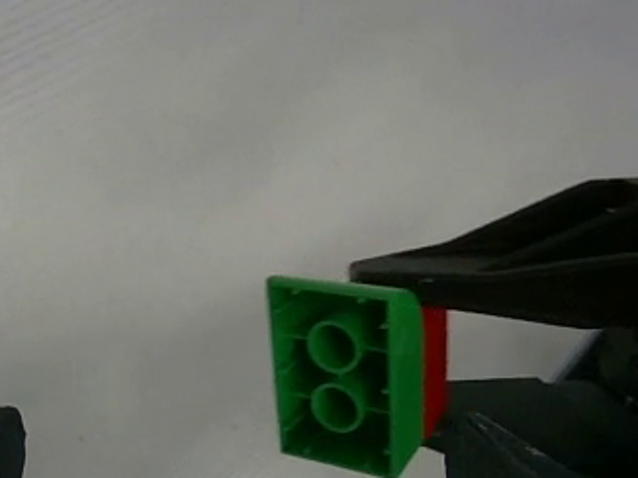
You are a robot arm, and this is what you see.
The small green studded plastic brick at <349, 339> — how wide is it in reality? 34 mm
